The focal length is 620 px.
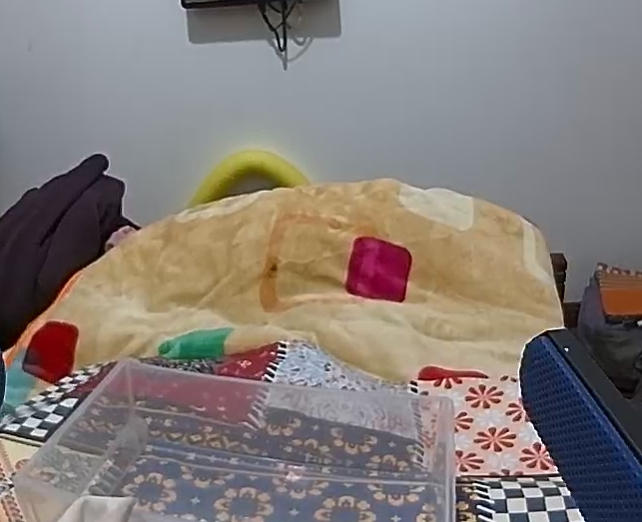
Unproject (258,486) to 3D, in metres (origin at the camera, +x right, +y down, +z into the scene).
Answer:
(-0.044, 0.173, 0.448)

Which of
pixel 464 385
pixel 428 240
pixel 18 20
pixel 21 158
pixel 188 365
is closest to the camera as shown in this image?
pixel 188 365

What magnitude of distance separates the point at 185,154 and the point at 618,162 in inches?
48.46

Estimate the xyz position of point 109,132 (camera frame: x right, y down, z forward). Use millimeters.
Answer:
(-620, -370, 1709)

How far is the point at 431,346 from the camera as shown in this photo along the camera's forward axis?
2.440 feet

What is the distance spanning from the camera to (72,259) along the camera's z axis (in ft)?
3.154

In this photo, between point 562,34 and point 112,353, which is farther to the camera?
point 562,34

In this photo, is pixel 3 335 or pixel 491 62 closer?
pixel 3 335

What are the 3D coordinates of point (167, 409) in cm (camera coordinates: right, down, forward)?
(-12.0, 12.2, 47.8)

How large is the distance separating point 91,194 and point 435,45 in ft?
3.114

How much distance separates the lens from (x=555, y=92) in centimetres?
152.1

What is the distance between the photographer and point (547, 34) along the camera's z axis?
57.64 inches

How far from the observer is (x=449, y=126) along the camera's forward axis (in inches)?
62.69

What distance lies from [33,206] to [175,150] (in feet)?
2.304

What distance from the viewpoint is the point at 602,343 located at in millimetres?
1395

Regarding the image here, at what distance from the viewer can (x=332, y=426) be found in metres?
0.461

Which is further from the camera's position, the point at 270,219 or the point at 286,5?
the point at 286,5

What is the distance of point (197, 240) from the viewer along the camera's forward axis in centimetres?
91.7

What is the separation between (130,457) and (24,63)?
1.598m

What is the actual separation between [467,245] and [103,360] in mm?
529

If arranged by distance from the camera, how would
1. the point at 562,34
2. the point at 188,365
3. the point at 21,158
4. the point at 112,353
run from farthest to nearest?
the point at 21,158
the point at 562,34
the point at 112,353
the point at 188,365

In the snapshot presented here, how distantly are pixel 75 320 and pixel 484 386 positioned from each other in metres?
0.547

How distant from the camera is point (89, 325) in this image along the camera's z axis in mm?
810
